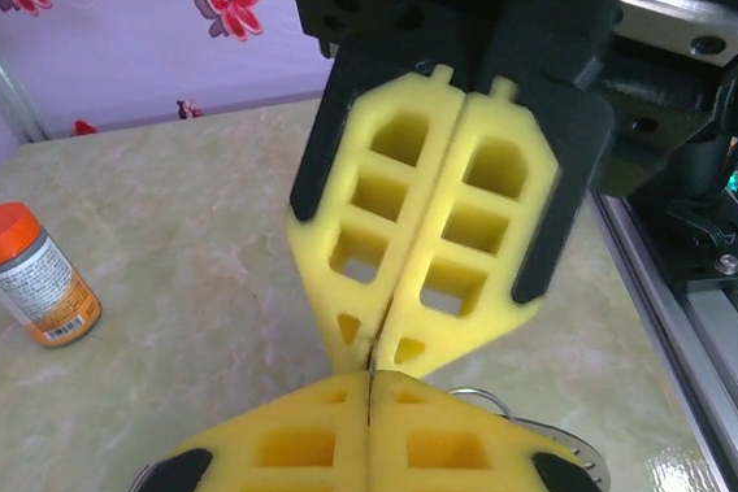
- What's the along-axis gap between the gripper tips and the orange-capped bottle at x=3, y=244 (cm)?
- Around 21.2 cm.
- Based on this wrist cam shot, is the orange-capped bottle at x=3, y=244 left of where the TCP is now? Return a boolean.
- True
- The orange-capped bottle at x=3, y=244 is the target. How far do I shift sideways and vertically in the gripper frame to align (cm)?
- Left: 24.8 cm / down: 11.7 cm.
